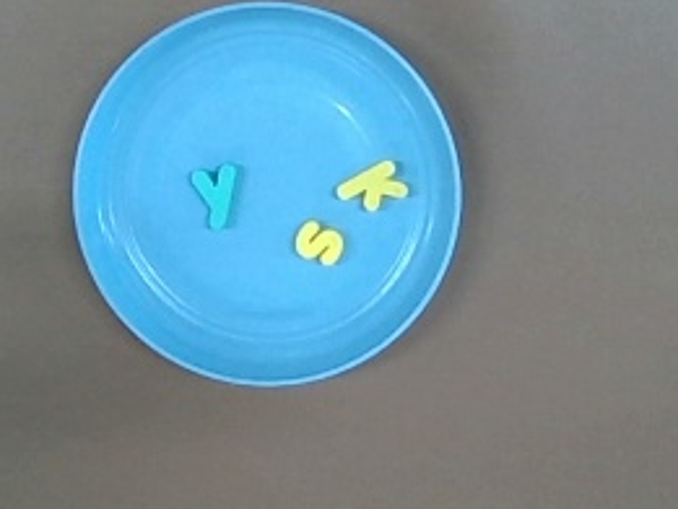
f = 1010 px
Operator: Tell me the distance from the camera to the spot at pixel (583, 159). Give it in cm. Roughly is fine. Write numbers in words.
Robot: Fifty-three centimetres.
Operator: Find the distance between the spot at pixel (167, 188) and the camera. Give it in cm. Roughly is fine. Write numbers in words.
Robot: Fifty-three centimetres.
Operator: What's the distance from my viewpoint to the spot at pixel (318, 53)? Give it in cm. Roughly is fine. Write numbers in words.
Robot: Fifty-one centimetres.
